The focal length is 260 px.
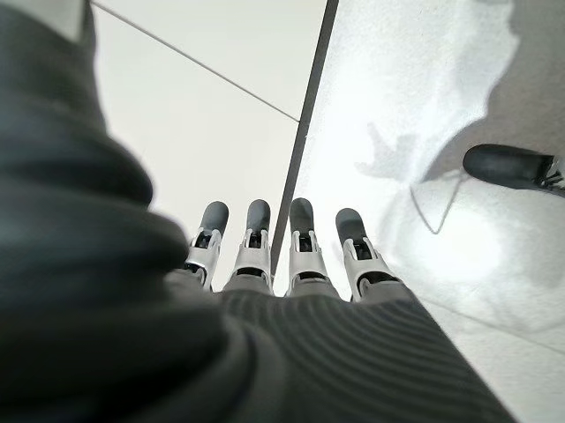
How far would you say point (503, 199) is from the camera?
435mm

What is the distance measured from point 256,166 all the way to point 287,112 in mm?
118

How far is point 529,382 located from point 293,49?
678 millimetres

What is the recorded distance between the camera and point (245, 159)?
0.420 meters

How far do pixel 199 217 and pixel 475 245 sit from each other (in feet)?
1.554

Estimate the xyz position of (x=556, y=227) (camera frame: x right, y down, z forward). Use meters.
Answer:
(0.464, 0.022, 0.400)

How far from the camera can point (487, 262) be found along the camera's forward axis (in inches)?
17.65

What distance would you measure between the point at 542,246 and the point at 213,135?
542 millimetres

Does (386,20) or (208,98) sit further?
(386,20)

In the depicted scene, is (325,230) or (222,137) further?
(325,230)

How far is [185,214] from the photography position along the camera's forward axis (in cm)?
35.4

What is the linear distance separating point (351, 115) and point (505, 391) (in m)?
0.571

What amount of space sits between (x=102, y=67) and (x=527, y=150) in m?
0.586

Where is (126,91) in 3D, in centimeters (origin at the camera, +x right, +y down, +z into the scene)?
(-13.2, -12.1, 25.8)

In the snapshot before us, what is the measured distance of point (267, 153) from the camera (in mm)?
461

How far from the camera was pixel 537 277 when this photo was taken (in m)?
0.413

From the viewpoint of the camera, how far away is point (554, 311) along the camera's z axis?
0.401 meters

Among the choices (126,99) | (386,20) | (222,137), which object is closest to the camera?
(126,99)

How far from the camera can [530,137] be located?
40.8cm

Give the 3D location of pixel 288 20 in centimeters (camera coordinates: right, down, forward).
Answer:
(4.3, -30.4, 41.0)

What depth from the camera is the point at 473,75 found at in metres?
0.442

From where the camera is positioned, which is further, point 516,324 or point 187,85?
point 516,324

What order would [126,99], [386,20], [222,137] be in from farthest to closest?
[386,20] → [222,137] → [126,99]
